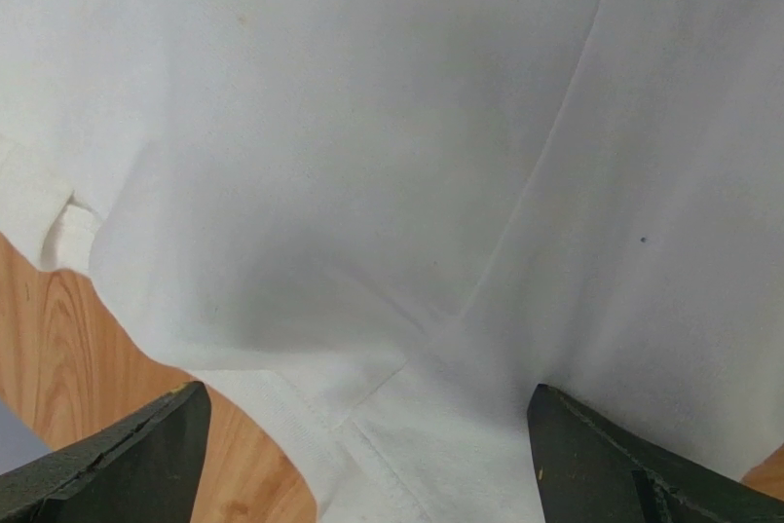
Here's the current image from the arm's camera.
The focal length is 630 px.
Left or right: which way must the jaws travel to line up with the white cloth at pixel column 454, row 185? right
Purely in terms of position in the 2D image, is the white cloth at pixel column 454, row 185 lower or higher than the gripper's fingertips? higher
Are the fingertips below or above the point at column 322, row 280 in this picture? below
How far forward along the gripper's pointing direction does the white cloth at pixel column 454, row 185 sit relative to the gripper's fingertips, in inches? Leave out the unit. 1.2
